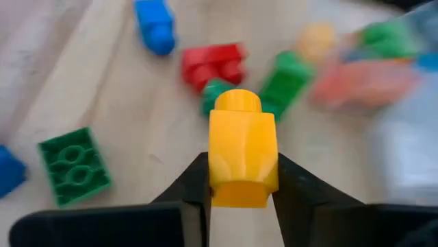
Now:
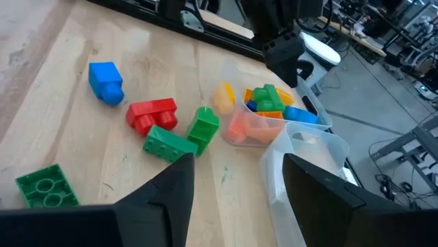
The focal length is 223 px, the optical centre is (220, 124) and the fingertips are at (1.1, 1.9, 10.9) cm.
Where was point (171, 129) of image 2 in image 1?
[239, 84]
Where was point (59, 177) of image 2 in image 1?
[88, 144]
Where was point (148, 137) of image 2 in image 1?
[207, 96]
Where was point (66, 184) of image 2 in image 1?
[97, 155]
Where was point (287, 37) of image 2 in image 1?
out of view
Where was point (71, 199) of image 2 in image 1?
[102, 175]
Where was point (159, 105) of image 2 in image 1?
[222, 51]
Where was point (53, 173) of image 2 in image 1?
[82, 139]
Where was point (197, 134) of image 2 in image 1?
[276, 91]
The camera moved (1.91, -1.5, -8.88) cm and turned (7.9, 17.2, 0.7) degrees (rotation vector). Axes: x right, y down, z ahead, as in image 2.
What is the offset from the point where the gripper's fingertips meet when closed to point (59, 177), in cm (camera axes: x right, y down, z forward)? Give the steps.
Same point in image 1: (88, 144)
Lens distortion: small
Corrected for the turn = (88, 144) rotated by (-7.9, -17.2, -0.7) degrees = (-32, 189)
Shift in x = -32 - 59 = -91 px
Pixels from centre = -32 - 220 = -252 px
Depth = (focal length * move right - pixels from centre * move ahead) / shift = (223 * 1.91 - (-252) * (-8.88)) / (-91) = (425.93 - 2237.76) / (-91) = -1811.83 / (-91) = 19.9 cm
Right of the camera ≈ -14.6 cm
Down from the camera ≈ 4.8 cm
Offset = (right, down, depth) - fingertips = (-14.6, 4.8, 19.9) - (1.1, 1.9, 10.9) = (-15.7, 2.9, 9.0) cm
Between the fingers? no
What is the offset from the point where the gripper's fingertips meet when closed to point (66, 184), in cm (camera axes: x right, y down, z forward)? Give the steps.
Same point in image 1: (97, 155)
Lens distortion: small
Corrected for the turn = (97, 155) rotated by (-7.9, -17.2, -0.7) degrees = (-18, 203)
Shift in x = -18 - 66 = -84 px
Pixels from centre = -18 - 220 = -238 px
Depth = (focal length * move right - pixels from centre * move ahead) / shift = (223 * 1.91 - (-238) * (-8.88)) / (-84) = (425.93 - 2113.44) / (-84) = -1687.51 / (-84) = 20.1 cm
Right of the camera ≈ -14.1 cm
Down from the camera ≈ 5.5 cm
Offset = (right, down, depth) - fingertips = (-14.1, 5.5, 20.1) - (1.1, 1.9, 10.9) = (-15.2, 3.6, 9.2) cm
Between the fingers? no
